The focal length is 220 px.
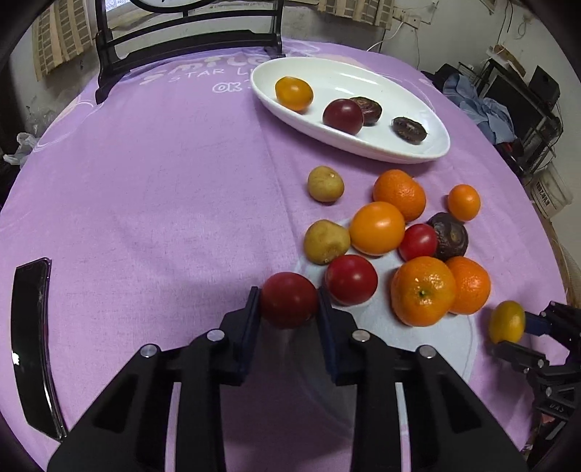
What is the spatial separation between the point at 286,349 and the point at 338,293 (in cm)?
4.3

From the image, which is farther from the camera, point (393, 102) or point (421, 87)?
point (421, 87)

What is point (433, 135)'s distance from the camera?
0.735ft

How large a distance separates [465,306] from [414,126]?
202 mm

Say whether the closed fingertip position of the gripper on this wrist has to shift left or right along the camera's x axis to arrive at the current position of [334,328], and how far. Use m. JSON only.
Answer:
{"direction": "right", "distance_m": 0.019}

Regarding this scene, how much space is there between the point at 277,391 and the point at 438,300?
104 millimetres

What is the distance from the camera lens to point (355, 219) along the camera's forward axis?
0.14 metres

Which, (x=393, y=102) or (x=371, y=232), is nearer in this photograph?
(x=371, y=232)

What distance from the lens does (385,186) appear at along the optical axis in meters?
0.15

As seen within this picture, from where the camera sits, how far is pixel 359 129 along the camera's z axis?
0.618 ft

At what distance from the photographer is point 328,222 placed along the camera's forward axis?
13.5 cm

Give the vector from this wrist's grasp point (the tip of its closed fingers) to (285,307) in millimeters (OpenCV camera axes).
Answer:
(-1, -2, -27)

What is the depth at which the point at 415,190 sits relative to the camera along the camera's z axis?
5.65 inches

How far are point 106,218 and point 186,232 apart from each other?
7.7cm

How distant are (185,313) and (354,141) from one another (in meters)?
0.17

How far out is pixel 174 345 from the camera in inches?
4.20

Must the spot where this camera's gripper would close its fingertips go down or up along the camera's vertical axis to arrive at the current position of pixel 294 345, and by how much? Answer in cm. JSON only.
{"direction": "down", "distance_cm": 2.5}

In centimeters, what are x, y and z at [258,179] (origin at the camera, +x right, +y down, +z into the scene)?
(-2.2, -4.6, 16.8)

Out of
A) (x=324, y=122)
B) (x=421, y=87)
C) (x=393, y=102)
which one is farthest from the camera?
(x=421, y=87)

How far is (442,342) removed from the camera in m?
0.12

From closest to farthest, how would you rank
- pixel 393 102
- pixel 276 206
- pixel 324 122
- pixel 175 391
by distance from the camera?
pixel 175 391 → pixel 276 206 → pixel 324 122 → pixel 393 102

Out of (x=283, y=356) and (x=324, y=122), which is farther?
(x=324, y=122)

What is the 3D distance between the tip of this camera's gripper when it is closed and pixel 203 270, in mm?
54

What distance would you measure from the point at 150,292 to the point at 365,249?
14.0 cm

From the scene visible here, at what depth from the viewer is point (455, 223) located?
0.15m

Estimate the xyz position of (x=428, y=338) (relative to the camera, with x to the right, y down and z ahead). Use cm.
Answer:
(10.0, 7.1, 12.3)

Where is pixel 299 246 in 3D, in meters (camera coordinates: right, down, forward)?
(0.008, 0.005, 0.146)
